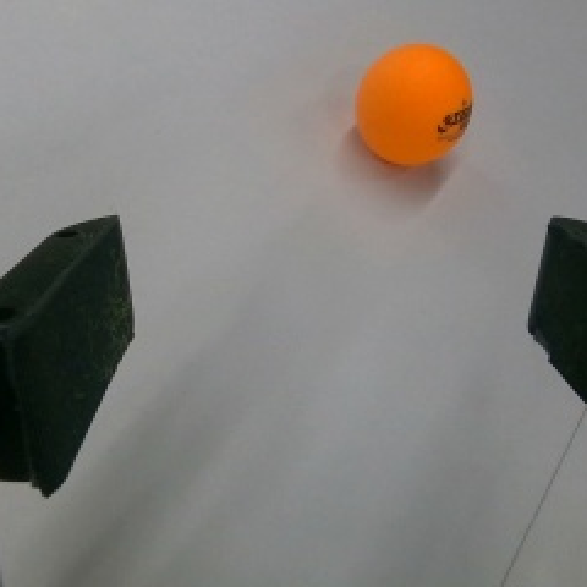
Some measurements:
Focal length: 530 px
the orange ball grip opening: 1.5 inches
